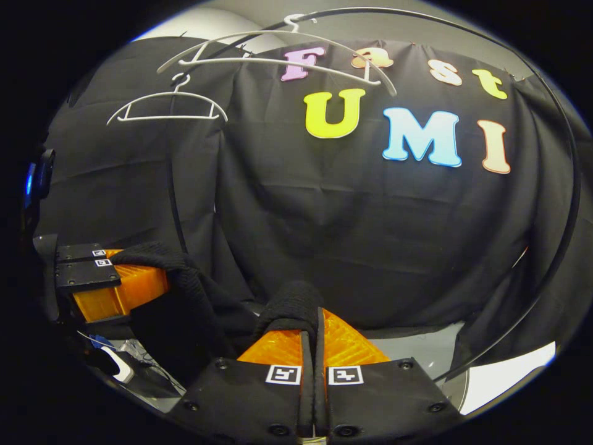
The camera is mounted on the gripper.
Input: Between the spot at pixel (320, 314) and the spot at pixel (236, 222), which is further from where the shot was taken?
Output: The spot at pixel (236, 222)
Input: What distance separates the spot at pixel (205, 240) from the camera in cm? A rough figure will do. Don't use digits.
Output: One hundred centimetres
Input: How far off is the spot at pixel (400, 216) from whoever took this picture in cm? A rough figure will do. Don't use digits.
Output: Seventy-five centimetres
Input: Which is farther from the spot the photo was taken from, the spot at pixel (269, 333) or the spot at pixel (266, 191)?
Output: The spot at pixel (266, 191)
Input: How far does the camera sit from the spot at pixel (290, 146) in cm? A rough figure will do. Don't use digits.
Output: Eighty-eight centimetres
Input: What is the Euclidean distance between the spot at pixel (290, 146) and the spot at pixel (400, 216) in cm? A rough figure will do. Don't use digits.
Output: Sixty-one centimetres
